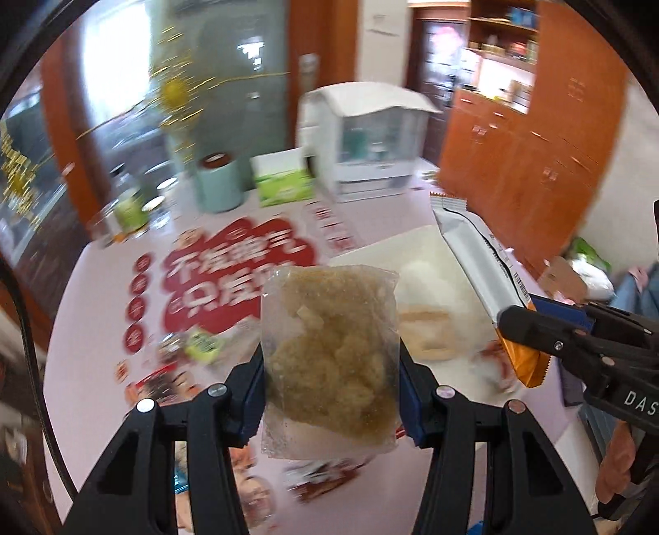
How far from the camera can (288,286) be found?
97 mm

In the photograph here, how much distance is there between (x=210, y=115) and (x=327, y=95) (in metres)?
0.31

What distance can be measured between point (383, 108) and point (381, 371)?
54.1 centimetres

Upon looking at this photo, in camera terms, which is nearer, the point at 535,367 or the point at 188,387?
the point at 535,367

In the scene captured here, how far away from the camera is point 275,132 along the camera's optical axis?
609mm

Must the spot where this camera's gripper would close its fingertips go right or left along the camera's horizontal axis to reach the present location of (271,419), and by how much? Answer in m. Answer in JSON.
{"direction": "left", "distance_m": 0.021}

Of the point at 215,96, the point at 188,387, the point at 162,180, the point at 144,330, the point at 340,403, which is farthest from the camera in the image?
the point at 162,180

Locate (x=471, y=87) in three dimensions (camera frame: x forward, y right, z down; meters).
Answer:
(1.380, 1.185, -1.584)

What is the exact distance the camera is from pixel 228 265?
471 millimetres

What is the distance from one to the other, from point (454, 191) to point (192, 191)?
84.57 inches

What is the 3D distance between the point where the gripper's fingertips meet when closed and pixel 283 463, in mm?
235

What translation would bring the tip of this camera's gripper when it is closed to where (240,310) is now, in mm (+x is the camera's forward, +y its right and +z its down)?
(272, -145, 18)

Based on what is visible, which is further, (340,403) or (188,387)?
(188,387)

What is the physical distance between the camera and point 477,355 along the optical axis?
1.085ft

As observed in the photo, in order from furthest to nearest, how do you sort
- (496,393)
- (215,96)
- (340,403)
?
(215,96) → (496,393) → (340,403)

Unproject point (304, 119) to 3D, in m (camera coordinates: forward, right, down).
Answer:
(0.539, -0.059, -0.396)

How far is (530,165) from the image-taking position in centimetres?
119.0

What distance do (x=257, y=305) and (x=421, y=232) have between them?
1.039 feet

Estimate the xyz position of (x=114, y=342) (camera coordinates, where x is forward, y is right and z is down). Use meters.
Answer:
(0.333, -0.394, 0.118)

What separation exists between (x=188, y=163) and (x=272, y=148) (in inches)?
9.42

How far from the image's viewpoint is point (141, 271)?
1.481 ft

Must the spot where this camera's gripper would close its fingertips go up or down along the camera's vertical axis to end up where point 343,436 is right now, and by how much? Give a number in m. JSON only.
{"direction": "down", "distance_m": 0.026}

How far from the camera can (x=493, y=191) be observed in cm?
159.3

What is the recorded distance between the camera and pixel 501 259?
0.12 metres

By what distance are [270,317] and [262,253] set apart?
421 millimetres

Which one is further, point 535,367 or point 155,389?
point 155,389

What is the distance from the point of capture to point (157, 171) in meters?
0.51
